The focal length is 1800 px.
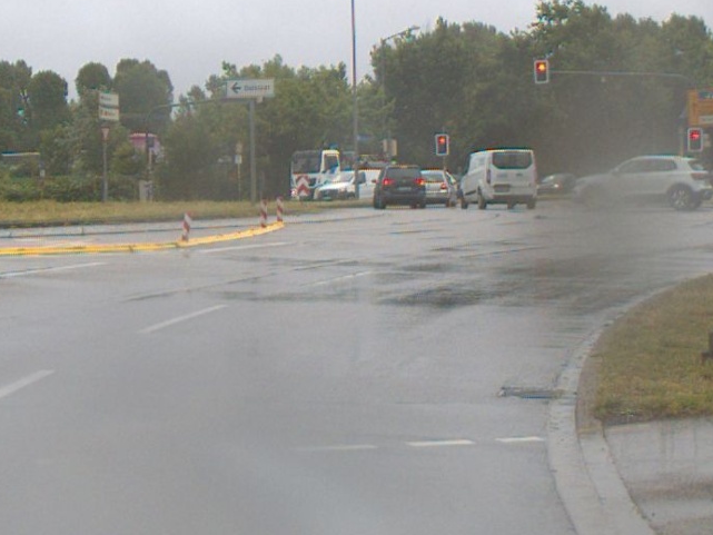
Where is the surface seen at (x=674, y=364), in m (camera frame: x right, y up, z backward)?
(2.22, -0.64, -13.03)

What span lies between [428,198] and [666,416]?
65.0 meters

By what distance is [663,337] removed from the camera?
47.5 ft

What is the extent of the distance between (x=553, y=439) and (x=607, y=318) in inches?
282

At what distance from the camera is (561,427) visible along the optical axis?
10.8 m

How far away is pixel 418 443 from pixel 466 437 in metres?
0.33

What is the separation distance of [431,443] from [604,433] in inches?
44.5

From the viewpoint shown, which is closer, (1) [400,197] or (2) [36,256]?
(2) [36,256]

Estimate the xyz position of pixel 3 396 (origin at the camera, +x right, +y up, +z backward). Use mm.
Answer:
(-2328, -817, -11764)

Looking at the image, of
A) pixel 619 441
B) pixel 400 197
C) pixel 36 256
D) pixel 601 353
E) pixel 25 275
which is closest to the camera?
pixel 619 441

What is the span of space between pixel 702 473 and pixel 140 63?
37.1 m

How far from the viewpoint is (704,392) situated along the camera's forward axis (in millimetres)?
11503

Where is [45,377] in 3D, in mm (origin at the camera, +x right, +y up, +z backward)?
(-2220, -751, -12740)

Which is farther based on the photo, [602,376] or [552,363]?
[552,363]

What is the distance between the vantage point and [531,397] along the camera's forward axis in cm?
1237

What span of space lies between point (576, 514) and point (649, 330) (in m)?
6.95

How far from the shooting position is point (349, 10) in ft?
149

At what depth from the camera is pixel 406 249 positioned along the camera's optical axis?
28863mm

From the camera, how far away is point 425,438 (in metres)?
10.4

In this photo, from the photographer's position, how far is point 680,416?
11.1 metres

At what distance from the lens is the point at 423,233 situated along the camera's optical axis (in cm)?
3384

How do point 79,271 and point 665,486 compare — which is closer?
point 665,486

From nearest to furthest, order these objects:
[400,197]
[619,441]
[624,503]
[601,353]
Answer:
1. [624,503]
2. [619,441]
3. [601,353]
4. [400,197]
